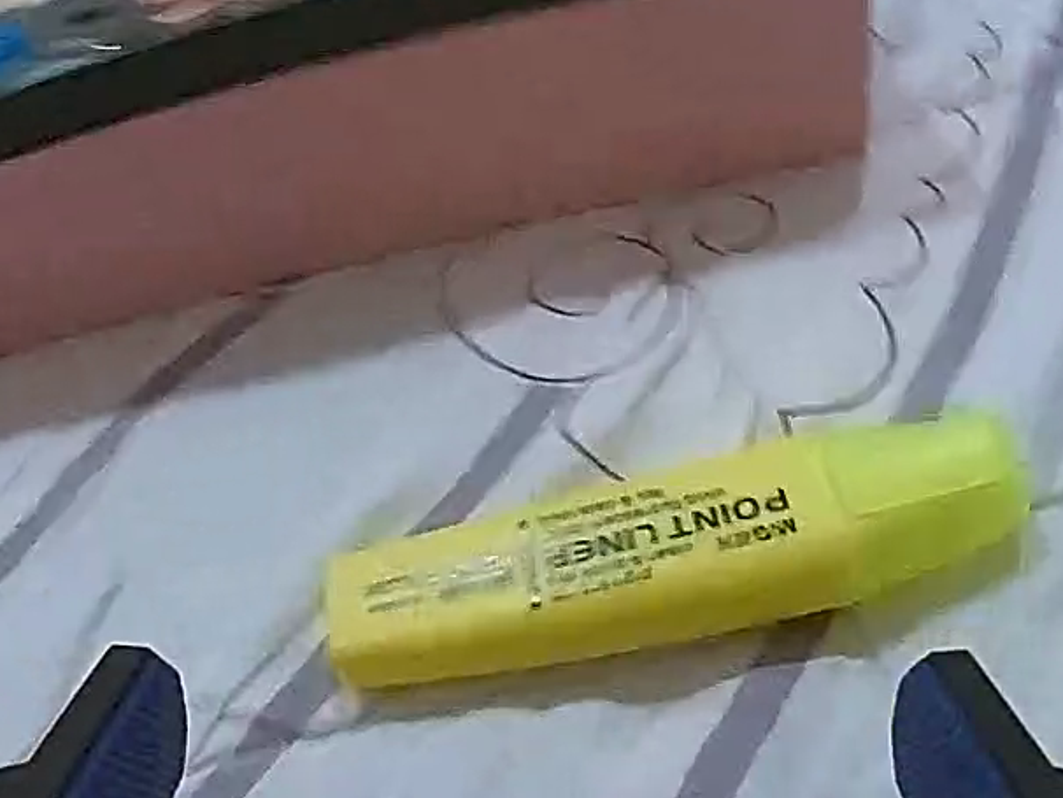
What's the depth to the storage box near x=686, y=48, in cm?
about 19.0 centimeters
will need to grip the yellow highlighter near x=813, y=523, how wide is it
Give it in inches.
about 0.9 inches
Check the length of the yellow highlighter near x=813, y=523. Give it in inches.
about 4.0 inches
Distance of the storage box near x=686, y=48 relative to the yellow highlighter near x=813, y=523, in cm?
about 9.3 centimeters
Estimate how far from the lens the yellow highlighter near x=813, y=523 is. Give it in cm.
about 14.3 centimeters
